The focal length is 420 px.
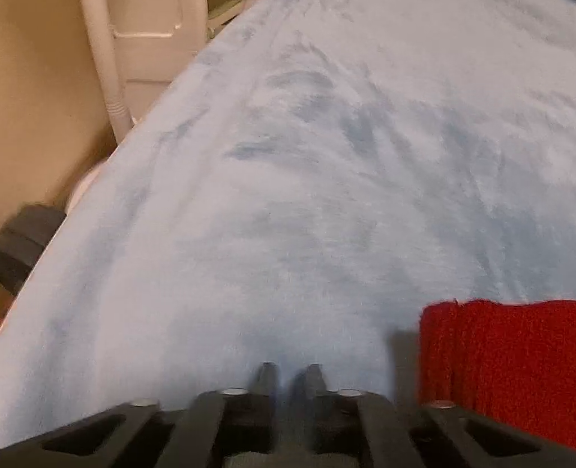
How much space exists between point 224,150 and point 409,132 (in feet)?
0.439

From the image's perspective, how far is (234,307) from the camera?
193 millimetres

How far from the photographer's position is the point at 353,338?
7.31 inches

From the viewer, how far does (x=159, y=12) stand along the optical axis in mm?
676

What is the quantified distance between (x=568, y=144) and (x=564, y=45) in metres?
0.354

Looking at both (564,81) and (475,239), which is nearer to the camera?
(475,239)

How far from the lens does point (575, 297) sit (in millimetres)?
211

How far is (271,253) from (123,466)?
153 millimetres

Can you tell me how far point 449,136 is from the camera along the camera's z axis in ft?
0.969

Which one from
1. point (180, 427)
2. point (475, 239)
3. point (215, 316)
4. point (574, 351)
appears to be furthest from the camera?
point (475, 239)

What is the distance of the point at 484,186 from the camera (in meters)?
0.264

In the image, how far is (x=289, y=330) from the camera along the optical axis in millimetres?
186

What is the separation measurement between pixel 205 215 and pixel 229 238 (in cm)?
2.2

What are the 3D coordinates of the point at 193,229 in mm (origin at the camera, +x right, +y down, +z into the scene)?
(-51, -3, 222)

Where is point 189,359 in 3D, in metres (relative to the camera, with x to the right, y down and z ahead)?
(-0.044, 0.055, 0.175)

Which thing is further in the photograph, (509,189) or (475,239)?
(509,189)

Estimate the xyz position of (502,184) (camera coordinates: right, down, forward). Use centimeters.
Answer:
(15.2, -3.8, 26.8)

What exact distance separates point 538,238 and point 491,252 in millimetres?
45

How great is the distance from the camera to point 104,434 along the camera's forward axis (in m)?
0.076

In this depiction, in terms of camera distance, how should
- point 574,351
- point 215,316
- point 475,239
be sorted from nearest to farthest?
point 574,351, point 215,316, point 475,239

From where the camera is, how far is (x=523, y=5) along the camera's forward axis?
624 mm

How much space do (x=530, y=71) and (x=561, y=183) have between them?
220 millimetres

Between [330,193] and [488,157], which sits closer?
[330,193]
